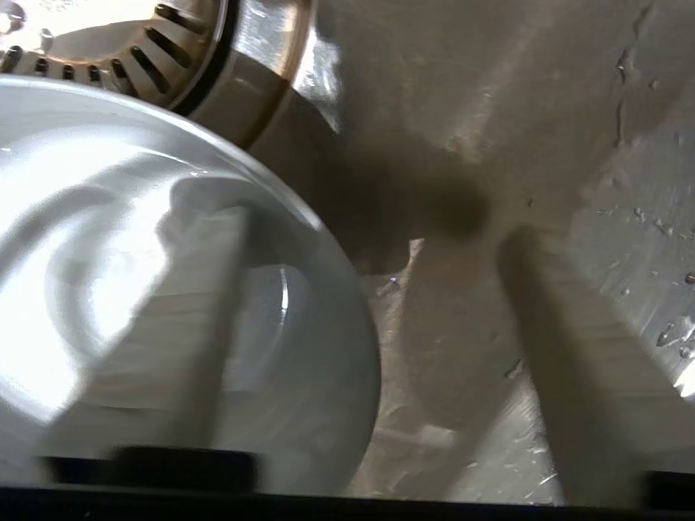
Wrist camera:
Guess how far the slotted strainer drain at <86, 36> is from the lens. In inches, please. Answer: I'd estimate 4.8 in.
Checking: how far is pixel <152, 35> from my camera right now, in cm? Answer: Roughly 12.3 cm.
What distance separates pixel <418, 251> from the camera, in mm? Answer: I'd estimate 163 mm.
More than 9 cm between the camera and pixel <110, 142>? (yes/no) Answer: yes
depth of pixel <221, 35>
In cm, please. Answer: I'd say 12.7 cm.
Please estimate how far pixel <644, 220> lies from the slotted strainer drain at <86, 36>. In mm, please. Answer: 186 mm
